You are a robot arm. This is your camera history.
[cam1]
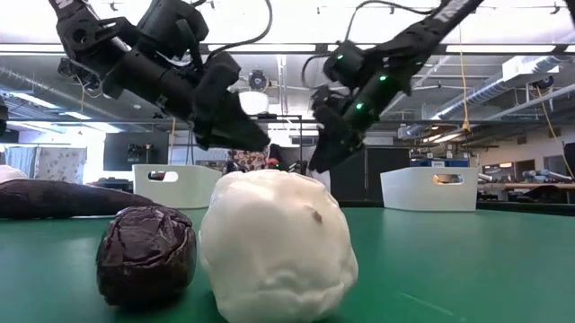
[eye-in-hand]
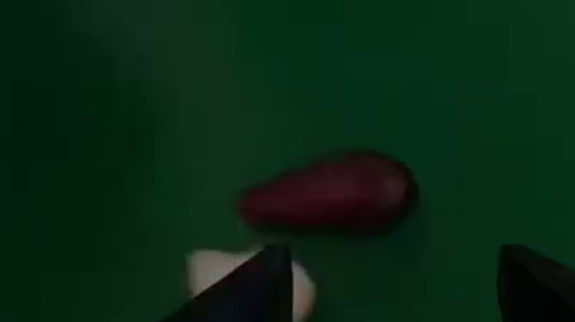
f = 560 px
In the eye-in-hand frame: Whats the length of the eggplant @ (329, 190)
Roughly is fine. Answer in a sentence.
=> The actual length of the eggplant @ (329, 190) is close to 6cm.
